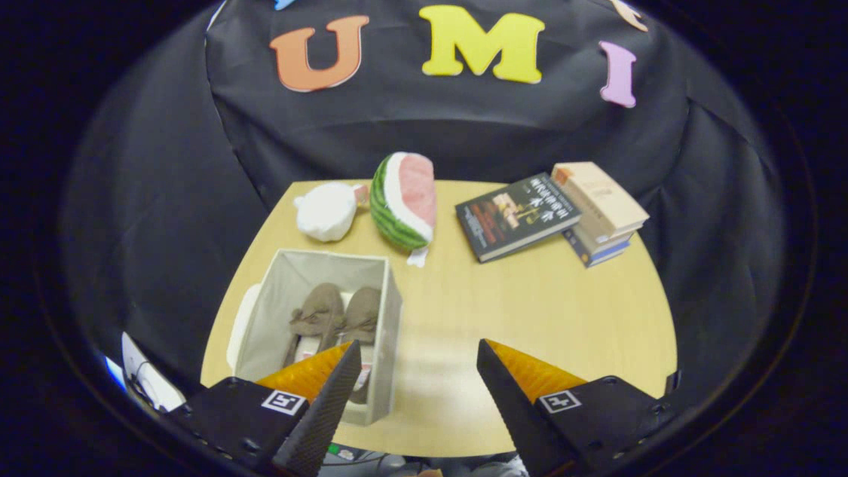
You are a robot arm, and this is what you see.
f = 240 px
* **the watermelon-slice plush toy at (404, 183) measured width:** 5 inches
* **sensor-to-watermelon-slice plush toy at (404, 183) distance:** 20 inches
